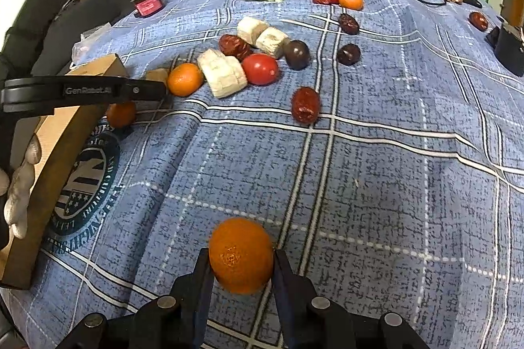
camera range to the orange tangerine at (241, 261): 3.8 in
the orange tangerine at (241, 261) width across: 1.1 in
depth reading for the blue plaid tablecloth at (383, 176): 5.3 in
